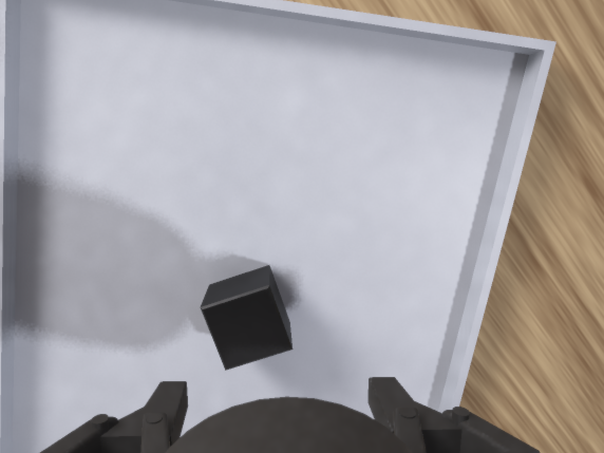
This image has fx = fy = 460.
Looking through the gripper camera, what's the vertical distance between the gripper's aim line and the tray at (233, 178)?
Up: 6.5 centimetres
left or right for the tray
Left
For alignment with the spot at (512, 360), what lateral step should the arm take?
Right: 11.5 centimetres
